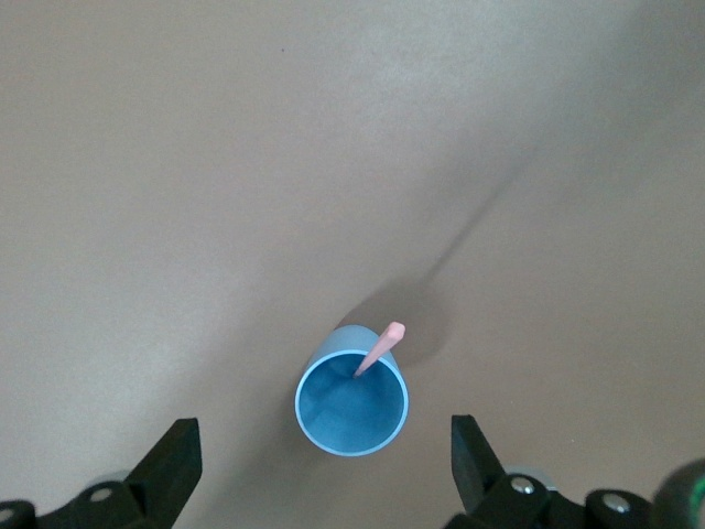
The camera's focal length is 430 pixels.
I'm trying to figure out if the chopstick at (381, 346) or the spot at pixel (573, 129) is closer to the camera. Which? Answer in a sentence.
Between the spot at pixel (573, 129) and the chopstick at (381, 346), the nearer to the camera turns out to be the chopstick at (381, 346).
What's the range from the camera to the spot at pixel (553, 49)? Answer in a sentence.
The distance from the camera to the spot at pixel (553, 49) is 35 centimetres.
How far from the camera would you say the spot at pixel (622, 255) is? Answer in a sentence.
In this image, the depth of the spot at pixel (622, 255) is roughly 38 centimetres.
